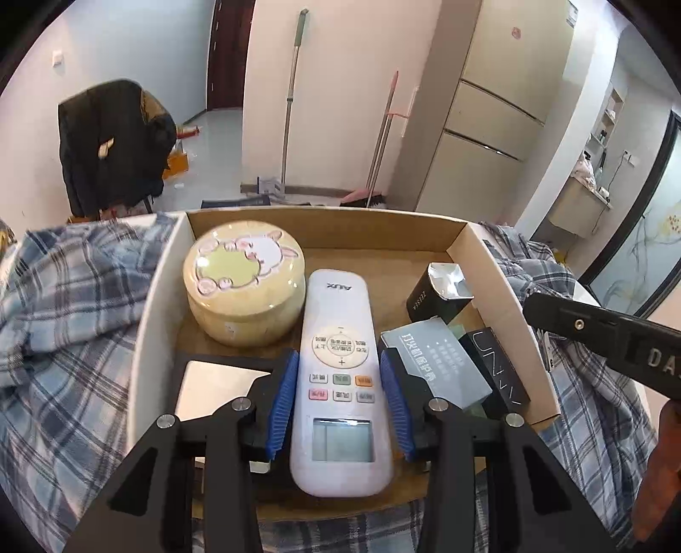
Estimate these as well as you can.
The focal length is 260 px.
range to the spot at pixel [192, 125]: 2.460 metres
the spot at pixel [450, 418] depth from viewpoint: 0.070 metres
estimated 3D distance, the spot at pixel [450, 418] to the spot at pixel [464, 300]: 0.106 metres
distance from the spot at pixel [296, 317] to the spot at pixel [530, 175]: 1.724 metres
